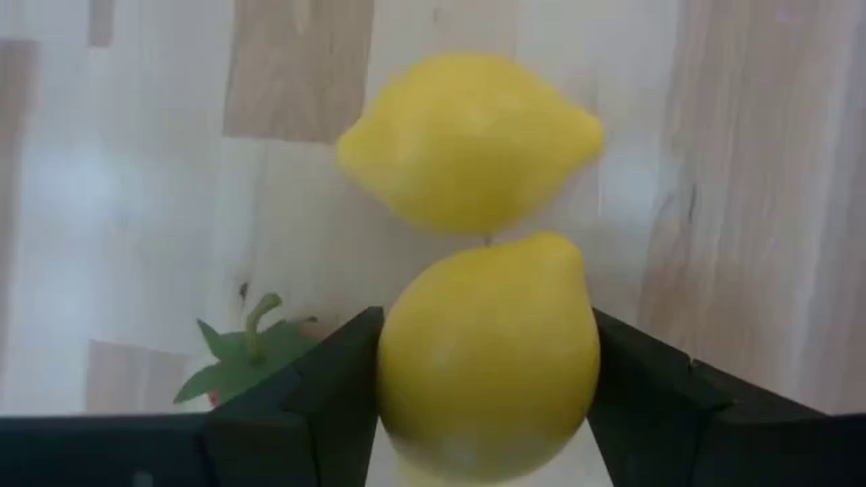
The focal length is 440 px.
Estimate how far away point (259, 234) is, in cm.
14.1
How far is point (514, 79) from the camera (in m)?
0.096
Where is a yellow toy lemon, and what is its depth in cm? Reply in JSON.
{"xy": [467, 142], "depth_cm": 9.2}
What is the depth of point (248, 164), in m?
0.141
